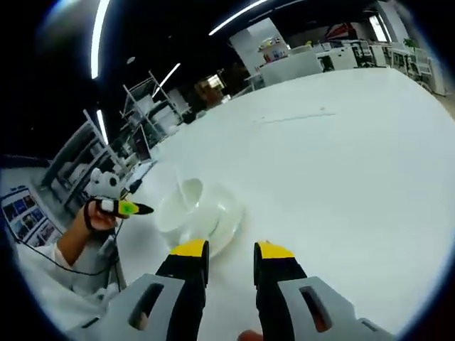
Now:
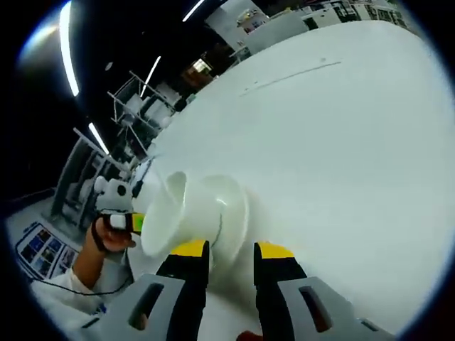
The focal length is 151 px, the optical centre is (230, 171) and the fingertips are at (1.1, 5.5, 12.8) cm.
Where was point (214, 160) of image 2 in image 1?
[217, 175]
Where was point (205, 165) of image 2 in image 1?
[208, 179]
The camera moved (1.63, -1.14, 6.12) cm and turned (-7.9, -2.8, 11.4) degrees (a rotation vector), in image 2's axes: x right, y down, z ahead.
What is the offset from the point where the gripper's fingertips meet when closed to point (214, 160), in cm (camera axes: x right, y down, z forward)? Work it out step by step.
Match in image 1: (217, 175)
Lens distortion: small
Corrected for the turn = (217, 175) rotated by (7.9, 2.8, -11.4) degrees = (223, 156)
Shift in x = 223 − 214 = 9 px, too small to triangulate
Depth ≈ 28.2 cm
Right of the camera = (x − centre x) × depth / focal length = (214 − 230) × 28.2 / 151 = -3.0 cm
Down from the camera = (y − centre y) × depth / focal length = (160 − 171) × 28.2 / 151 = -2.1 cm
From the fingertips = (right, down, depth) − fingertips = (-3.0, -2.1, 28.2) − (1.1, 5.5, 12.8) = (-4.1, -7.6, 15.4) cm
Between the fingers? no
